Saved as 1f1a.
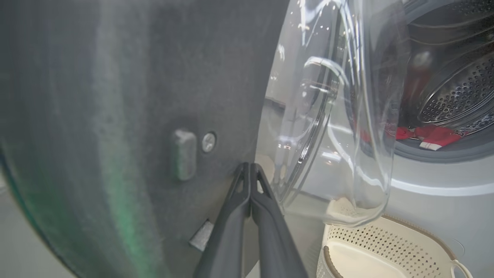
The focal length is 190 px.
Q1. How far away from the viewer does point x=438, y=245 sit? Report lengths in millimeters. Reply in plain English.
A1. It's 424 mm away.

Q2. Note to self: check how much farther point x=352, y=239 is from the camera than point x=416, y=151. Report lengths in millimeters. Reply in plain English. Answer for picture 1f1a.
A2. Just about 136 mm.

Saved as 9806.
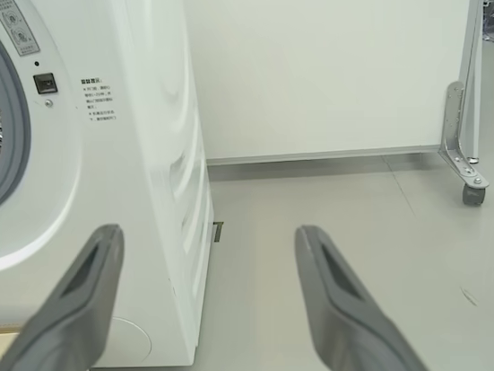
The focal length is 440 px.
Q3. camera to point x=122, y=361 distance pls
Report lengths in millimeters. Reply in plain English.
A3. The camera is 656 mm from point x=122, y=361.

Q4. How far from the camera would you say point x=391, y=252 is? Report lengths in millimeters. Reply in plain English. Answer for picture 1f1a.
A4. The depth is 509 mm.

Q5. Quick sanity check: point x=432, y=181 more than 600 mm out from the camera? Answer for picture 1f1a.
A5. no

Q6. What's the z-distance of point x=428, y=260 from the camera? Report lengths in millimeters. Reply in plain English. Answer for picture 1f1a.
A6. Depth: 443 mm.

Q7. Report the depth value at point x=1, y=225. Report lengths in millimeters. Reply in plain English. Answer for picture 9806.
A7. Depth: 542 mm.

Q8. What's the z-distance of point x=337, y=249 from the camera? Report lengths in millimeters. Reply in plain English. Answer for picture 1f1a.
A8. About 544 mm.

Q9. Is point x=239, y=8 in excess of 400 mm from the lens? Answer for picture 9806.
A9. yes

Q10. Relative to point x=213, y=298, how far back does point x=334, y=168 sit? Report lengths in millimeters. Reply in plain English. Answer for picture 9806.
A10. Roughly 455 mm farther from the camera.

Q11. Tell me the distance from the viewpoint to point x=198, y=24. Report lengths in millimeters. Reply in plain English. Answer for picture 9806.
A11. Roughly 1007 mm.

